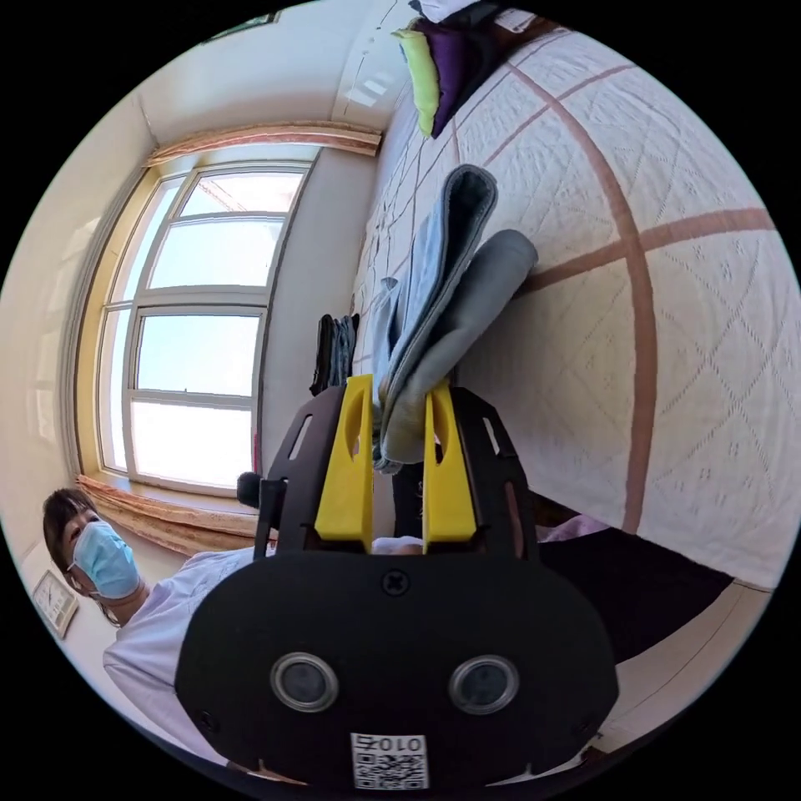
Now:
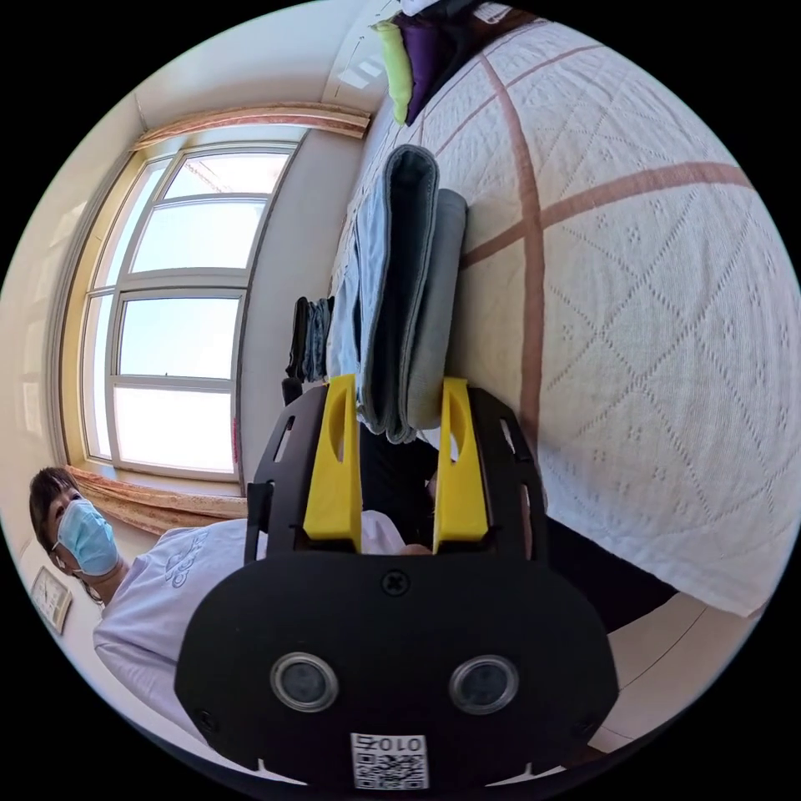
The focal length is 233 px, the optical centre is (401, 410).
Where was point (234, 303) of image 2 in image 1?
[255, 321]
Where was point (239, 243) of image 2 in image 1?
[257, 261]
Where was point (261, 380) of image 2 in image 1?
[282, 398]
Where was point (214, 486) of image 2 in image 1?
[234, 504]
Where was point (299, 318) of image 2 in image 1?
[324, 335]
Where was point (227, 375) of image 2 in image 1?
[248, 393]
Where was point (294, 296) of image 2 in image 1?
[318, 314]
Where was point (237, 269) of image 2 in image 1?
[257, 287]
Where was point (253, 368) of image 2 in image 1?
[274, 386]
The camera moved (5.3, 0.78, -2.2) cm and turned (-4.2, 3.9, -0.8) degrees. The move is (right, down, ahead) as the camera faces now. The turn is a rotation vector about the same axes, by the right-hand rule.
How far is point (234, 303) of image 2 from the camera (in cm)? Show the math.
Match in image 1: (255, 321)
Lens distortion: too large to triangulate
Depth ~ 126.6 cm
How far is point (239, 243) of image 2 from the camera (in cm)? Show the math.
Match in image 1: (257, 261)
Lens distortion: too large to triangulate
Depth ~ 116.0 cm
